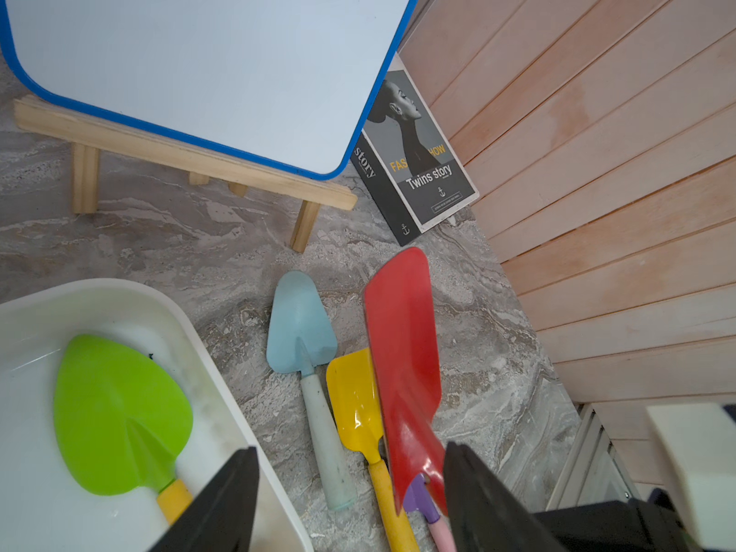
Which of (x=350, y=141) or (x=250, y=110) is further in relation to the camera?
(x=350, y=141)

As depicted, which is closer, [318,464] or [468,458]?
[468,458]

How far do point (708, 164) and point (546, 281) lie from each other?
23.4 cm

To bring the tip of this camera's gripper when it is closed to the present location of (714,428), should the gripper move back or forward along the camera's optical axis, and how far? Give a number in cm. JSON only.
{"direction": "forward", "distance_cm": 1.8}

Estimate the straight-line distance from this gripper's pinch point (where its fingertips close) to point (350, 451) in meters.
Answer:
0.228

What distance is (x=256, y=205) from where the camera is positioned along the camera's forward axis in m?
0.319

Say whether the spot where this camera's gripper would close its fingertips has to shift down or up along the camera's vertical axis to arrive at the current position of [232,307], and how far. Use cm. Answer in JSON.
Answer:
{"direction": "up", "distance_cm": 2.5}

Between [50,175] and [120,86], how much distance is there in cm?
11.3

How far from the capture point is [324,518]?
26.3cm

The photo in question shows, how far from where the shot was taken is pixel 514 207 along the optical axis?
1.845 feet

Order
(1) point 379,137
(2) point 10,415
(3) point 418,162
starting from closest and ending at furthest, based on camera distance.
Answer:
(2) point 10,415 → (1) point 379,137 → (3) point 418,162

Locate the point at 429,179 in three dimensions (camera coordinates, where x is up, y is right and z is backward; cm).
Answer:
(12.6, 8.5, -44.0)

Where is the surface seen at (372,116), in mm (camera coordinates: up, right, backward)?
(196, 4, -412)

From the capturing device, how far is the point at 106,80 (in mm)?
175

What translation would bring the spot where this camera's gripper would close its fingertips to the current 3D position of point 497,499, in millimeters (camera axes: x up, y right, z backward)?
(6, 34, 24)

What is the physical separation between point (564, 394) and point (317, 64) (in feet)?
1.938

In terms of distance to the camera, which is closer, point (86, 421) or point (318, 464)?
point (86, 421)

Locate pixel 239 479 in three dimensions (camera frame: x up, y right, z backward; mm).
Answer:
(-49, -33, -77)

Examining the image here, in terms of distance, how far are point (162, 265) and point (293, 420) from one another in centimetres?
16.9

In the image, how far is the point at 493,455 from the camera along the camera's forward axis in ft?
1.318

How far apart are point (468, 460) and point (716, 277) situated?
1.829ft

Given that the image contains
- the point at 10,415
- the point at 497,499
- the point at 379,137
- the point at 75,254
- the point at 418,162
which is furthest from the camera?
the point at 418,162

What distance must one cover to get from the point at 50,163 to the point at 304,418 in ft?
0.931

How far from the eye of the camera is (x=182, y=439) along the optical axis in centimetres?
21.8

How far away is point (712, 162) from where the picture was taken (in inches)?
15.95

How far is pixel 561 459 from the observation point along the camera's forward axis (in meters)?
0.480

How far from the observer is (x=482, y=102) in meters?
0.541
